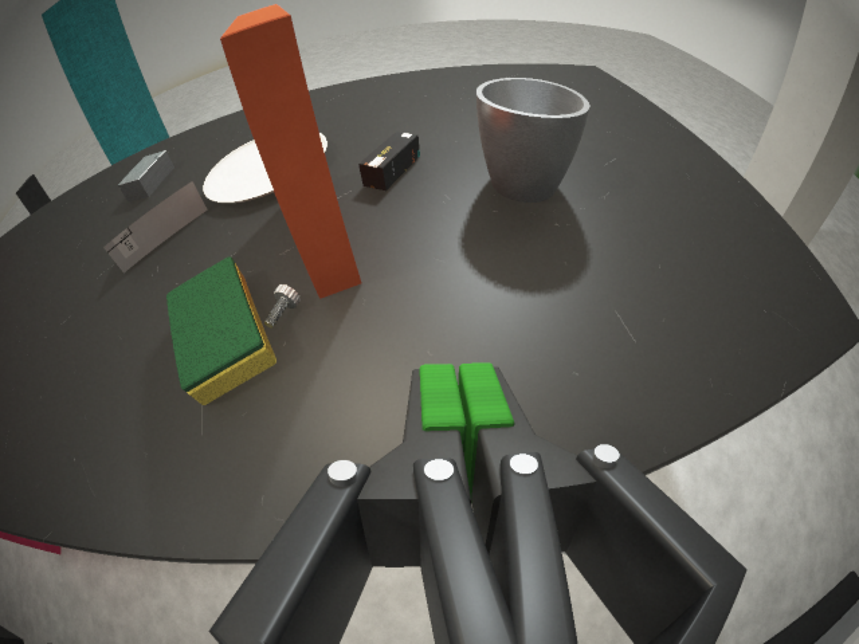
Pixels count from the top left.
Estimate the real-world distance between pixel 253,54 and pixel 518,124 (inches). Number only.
7.3

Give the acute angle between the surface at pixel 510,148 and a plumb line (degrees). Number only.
8

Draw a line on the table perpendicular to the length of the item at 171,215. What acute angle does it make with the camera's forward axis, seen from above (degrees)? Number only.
44

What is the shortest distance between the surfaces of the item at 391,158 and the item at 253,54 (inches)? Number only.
1.4

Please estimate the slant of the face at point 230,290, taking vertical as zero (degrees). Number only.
90

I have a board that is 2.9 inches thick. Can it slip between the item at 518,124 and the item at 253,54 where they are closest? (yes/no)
yes

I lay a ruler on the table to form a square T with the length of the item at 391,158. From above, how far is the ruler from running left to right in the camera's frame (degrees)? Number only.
31

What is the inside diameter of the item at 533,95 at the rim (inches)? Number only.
3.3

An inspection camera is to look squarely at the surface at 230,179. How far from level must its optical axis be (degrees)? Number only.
89

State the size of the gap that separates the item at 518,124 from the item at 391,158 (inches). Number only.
2.9

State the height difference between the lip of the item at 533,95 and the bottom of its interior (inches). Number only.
3.5

